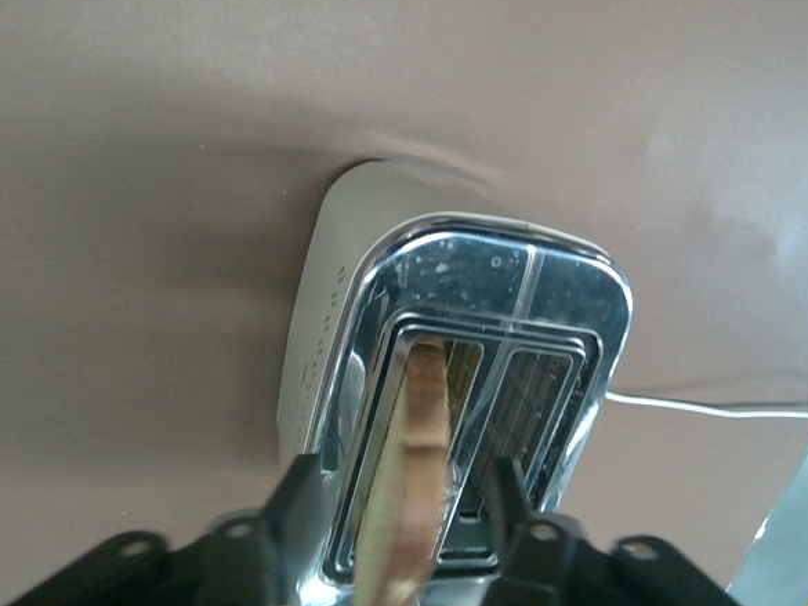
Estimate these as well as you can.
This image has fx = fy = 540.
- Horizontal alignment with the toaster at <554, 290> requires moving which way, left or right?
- Right.
